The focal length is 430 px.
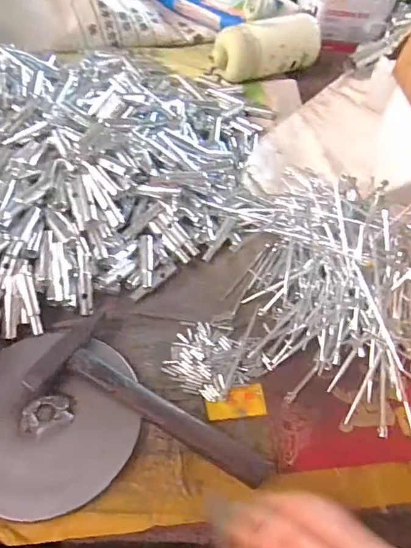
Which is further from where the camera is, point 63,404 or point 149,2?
point 149,2

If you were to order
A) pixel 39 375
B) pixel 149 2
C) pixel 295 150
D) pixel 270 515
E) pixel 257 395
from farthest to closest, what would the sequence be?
1. pixel 149 2
2. pixel 295 150
3. pixel 257 395
4. pixel 39 375
5. pixel 270 515

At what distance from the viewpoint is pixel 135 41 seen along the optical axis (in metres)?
0.59

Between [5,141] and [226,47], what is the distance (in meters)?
0.31

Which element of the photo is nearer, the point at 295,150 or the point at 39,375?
the point at 39,375

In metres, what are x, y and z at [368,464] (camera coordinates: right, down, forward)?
(0.117, 0.136, 0.307)

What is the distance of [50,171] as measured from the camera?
0.41 metres

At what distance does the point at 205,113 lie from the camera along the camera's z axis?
0.50 meters

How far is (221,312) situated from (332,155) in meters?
0.27

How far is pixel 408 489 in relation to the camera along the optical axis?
299 millimetres

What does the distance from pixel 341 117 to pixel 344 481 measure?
1.478 ft

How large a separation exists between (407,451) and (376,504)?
0.150ft

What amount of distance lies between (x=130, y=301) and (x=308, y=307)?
0.495 ft

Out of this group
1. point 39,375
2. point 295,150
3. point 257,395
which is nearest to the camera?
point 39,375

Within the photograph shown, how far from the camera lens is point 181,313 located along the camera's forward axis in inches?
14.63

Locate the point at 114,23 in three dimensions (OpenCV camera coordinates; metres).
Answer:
(-0.122, -0.337, 0.578)

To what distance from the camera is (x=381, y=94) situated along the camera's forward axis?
0.54 meters

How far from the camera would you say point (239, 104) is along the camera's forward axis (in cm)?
55.0

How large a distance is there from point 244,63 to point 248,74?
14 mm

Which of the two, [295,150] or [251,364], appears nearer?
[251,364]

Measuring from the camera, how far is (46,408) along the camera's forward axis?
0.30 meters

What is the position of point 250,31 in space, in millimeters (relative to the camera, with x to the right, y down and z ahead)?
(57, -310, 549)

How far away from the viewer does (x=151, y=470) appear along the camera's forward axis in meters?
0.29
